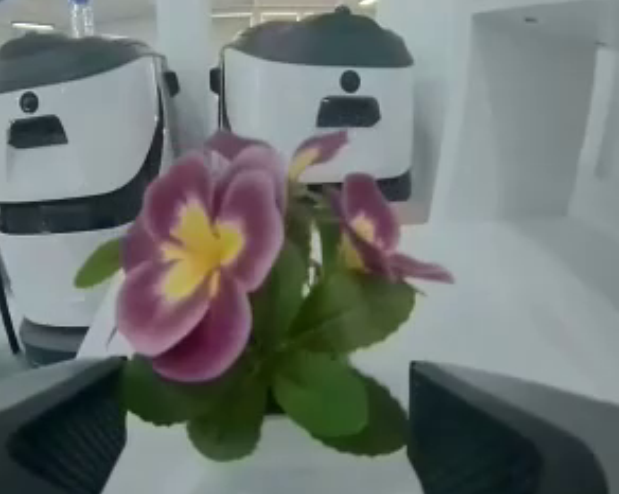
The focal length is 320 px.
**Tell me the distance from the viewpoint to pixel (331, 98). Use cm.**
69.8 centimetres

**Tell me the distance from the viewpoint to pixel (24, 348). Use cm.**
75.4 centimetres

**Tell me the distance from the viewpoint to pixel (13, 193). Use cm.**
56.4 centimetres

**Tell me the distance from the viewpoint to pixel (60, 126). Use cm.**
53.6 centimetres

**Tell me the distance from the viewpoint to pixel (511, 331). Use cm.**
22.6 centimetres

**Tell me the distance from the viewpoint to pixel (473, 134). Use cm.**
31.9 centimetres

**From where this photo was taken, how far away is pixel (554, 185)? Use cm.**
36.5 centimetres

